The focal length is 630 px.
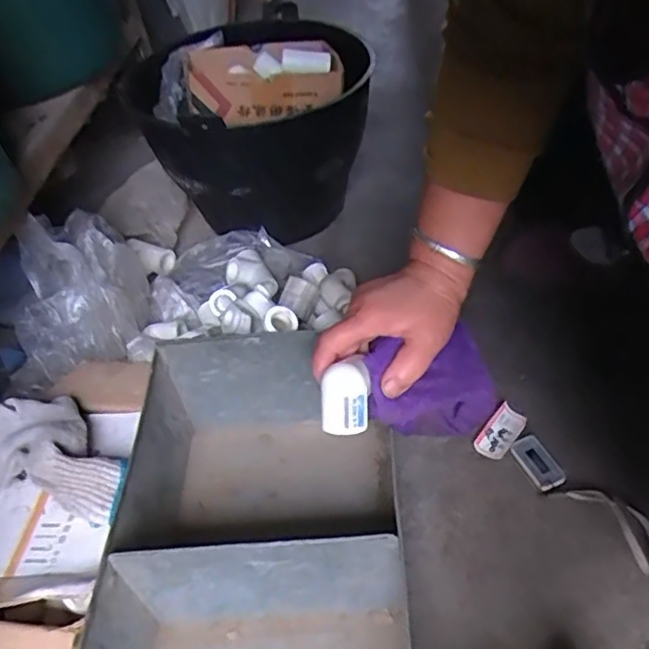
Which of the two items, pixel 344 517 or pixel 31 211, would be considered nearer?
pixel 344 517

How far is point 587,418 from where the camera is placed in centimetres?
59.8

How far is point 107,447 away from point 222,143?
0.308 m

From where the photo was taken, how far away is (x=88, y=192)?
39.89 inches

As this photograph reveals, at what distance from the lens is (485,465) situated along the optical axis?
574mm

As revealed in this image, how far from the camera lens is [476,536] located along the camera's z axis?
1.744ft

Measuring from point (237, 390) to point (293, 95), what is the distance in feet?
1.135

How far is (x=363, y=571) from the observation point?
1.462ft

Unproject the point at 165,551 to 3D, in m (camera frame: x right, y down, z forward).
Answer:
(-0.104, 0.149, 0.417)

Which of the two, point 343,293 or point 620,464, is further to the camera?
point 343,293

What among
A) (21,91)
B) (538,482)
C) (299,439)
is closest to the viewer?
(538,482)

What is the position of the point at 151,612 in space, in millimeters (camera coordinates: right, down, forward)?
(-130, 217, 480)

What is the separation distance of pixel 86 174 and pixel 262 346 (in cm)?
57.8

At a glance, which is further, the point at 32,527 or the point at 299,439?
the point at 299,439

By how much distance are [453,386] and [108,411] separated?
30.1 cm

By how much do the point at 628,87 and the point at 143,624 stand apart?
46.2 centimetres

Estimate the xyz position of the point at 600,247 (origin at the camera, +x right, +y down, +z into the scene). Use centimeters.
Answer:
(28.8, -8.0, 64.7)

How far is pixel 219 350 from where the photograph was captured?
1.795ft

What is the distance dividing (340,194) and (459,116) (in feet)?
1.295

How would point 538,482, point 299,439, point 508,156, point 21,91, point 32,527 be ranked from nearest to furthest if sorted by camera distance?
1. point 508,156
2. point 32,527
3. point 538,482
4. point 299,439
5. point 21,91

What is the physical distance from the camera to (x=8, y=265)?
675 mm

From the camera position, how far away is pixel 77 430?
0.490m

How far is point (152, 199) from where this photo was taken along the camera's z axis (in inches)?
32.01
